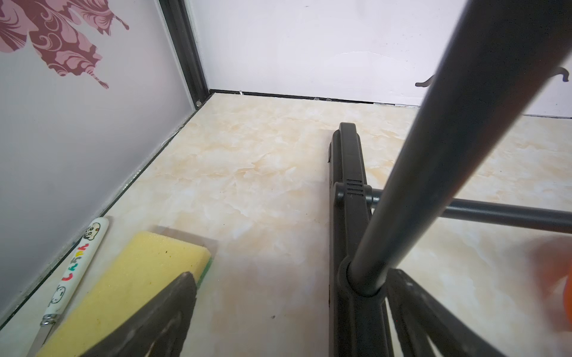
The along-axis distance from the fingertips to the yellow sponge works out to 0.054 m.
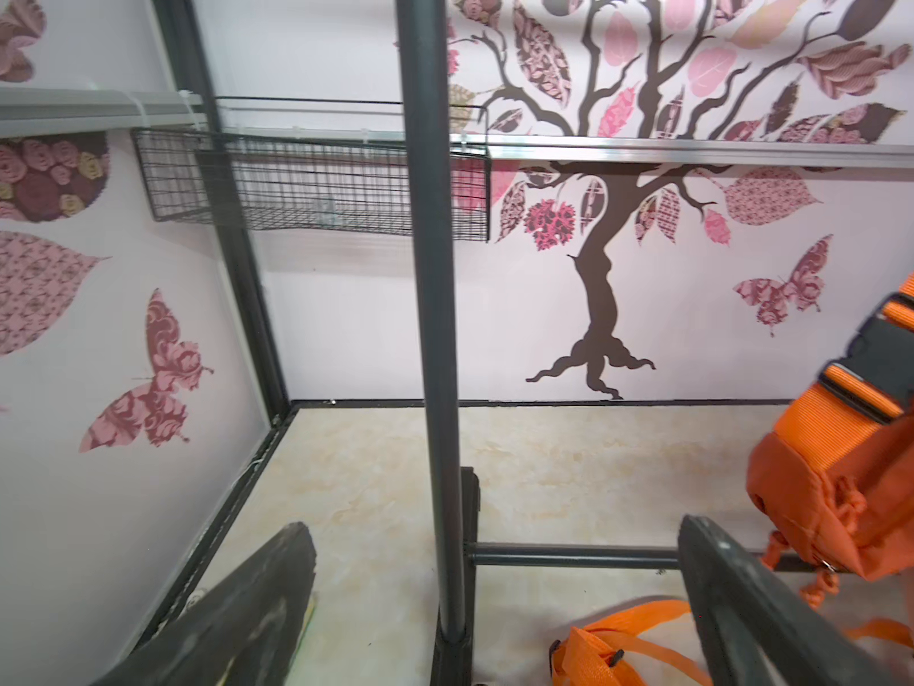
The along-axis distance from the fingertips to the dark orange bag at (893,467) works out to 0.121 m.
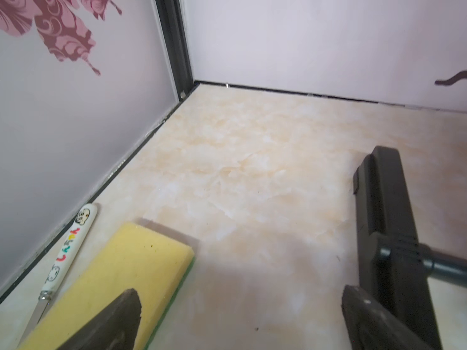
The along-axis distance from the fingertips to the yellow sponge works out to 0.063 m.
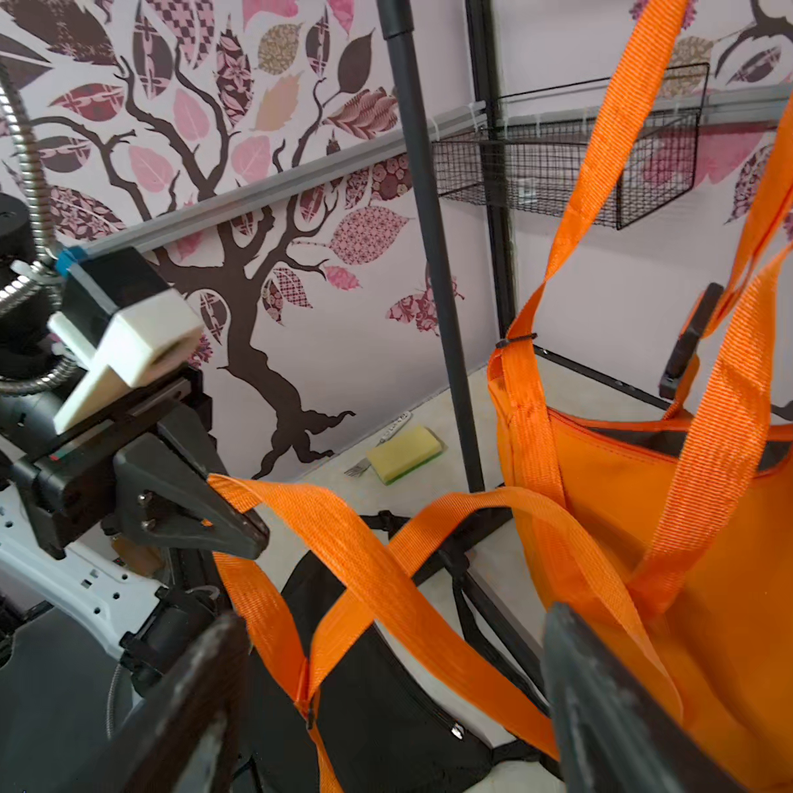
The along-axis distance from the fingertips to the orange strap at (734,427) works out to 0.099 m.
